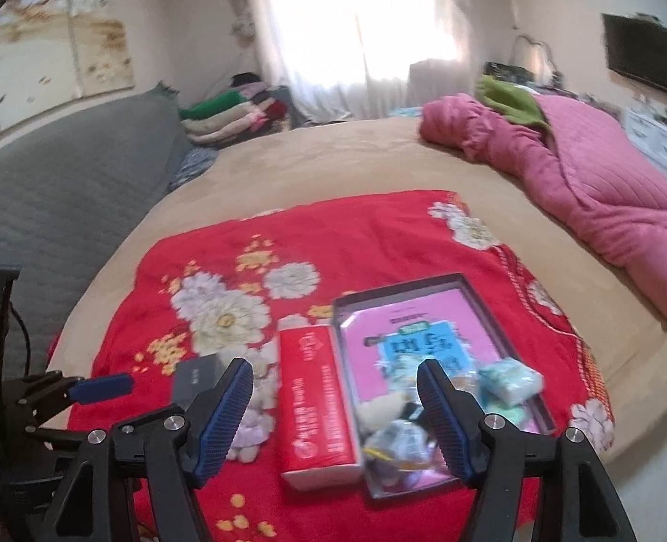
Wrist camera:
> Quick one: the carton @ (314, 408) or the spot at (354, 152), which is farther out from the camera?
The spot at (354, 152).
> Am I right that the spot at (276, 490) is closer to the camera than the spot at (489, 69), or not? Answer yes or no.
Yes.
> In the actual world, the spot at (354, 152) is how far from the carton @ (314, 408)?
1.09 metres.
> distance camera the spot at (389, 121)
1.61 metres.
